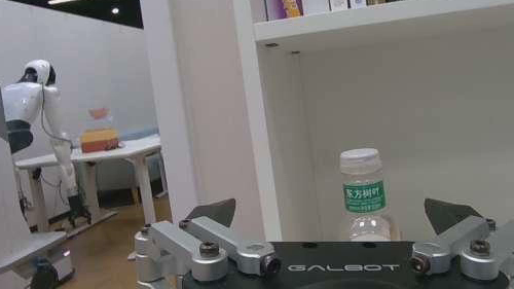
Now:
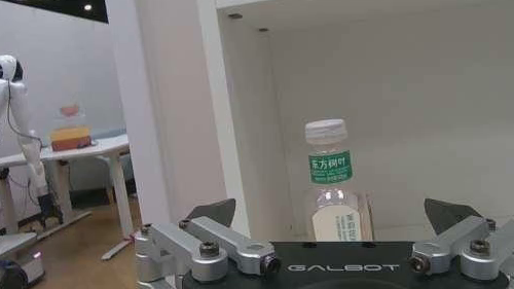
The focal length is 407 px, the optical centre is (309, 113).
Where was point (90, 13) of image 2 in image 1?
[118, 17]
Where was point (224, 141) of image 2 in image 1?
[261, 168]
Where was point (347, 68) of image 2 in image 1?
[377, 89]
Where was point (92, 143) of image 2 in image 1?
[119, 145]
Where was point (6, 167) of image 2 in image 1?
[39, 167]
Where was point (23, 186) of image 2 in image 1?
[54, 186]
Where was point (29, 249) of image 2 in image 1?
[59, 247]
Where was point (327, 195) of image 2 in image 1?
[361, 224]
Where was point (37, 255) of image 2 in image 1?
[67, 253]
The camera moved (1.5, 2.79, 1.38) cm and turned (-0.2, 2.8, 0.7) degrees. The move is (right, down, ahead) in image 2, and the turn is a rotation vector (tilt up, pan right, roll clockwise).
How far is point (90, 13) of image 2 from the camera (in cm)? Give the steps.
Same point in image 1: (118, 17)
Lens distortion: small
Without the rotation = (118, 17) rotated by (0.2, -2.8, -0.7) degrees = (92, 16)
Shift in y = 16 − 13 = 3 px, too small to triangulate
Depth ≈ 565.9 cm
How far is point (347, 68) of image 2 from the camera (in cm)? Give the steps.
Same point in image 1: (377, 89)
Lens distortion: small
Without the rotation = (377, 89) rotated by (0.2, -2.8, -0.7) degrees = (356, 87)
Shift in y = 87 − 68 = 19 px
Pixels from centre = 87 − 113 = -26 px
Depth = (focal length × move down − pixels from centre × move ahead) ÷ shift = (407 × 2.79 − (-26) × 1.38) ÷ 19 = (1135.53 − (-35.88)) ÷ 19 = 1171.41 ÷ 19 = 61.7 cm
